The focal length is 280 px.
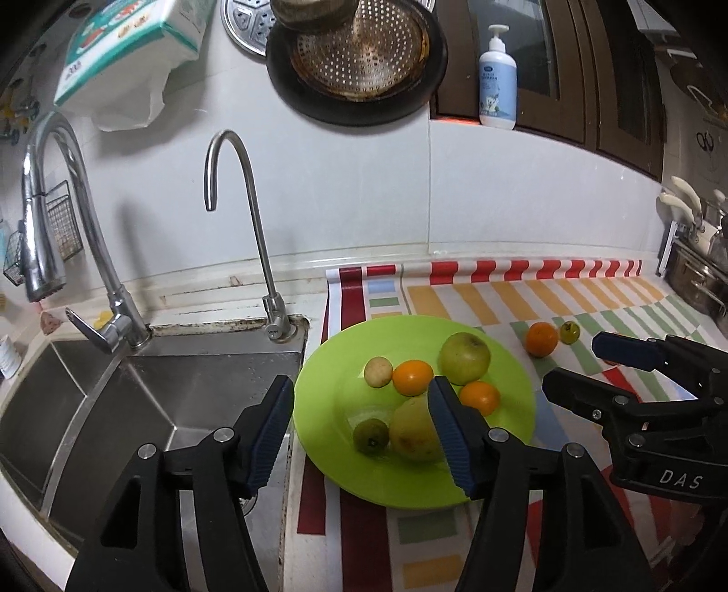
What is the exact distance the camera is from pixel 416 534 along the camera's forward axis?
0.144m

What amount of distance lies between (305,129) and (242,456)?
0.369 metres

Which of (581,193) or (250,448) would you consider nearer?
(250,448)

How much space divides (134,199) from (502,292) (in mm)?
620

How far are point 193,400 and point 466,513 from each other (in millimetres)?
309

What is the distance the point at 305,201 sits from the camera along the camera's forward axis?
364mm

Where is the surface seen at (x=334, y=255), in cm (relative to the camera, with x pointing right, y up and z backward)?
(-3.9, 8.0, -41.3)

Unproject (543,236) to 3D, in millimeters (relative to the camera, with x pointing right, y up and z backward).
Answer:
(321, 129, -405)

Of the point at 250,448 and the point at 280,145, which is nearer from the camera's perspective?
the point at 250,448

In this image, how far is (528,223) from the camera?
1.288ft

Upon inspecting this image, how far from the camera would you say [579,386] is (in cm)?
9.8

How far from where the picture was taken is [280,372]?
318 mm

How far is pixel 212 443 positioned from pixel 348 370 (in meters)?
0.208

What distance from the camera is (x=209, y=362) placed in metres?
0.334

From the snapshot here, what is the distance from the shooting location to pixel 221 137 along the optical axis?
16.4cm

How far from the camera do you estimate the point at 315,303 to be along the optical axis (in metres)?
0.404

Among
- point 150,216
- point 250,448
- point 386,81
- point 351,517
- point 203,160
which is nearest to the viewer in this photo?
point 250,448
